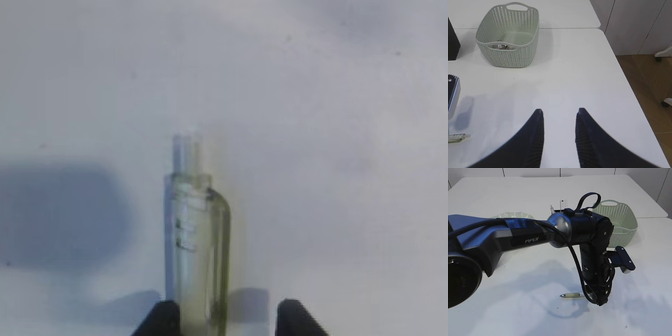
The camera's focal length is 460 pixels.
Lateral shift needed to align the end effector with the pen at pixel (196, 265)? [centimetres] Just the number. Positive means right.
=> -0.8
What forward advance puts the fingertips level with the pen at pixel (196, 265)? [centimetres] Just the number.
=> 0.7
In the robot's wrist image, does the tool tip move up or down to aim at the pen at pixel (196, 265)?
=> up
